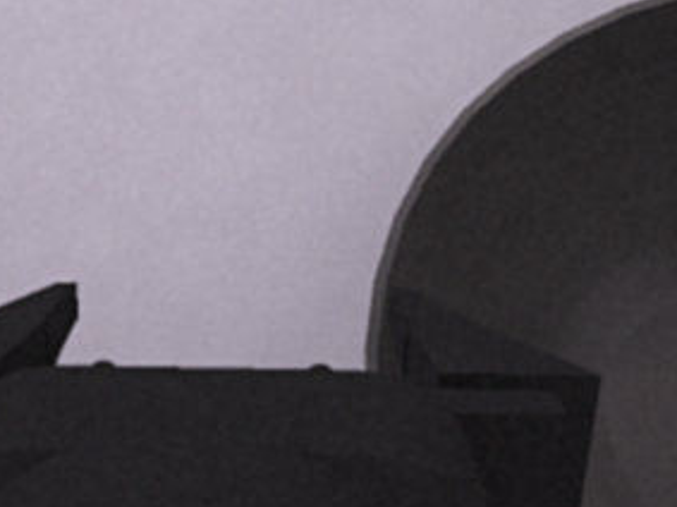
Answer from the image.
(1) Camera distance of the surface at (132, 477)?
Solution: Approx. 7.7 centimetres.
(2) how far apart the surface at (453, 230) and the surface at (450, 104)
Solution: Approx. 9.7 centimetres.
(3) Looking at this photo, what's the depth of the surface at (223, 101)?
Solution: Approx. 31.9 centimetres.
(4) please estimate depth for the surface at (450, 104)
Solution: Approx. 29.3 centimetres.
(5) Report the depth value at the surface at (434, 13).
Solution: Approx. 30.9 centimetres.
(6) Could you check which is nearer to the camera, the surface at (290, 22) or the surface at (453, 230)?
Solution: The surface at (453, 230).
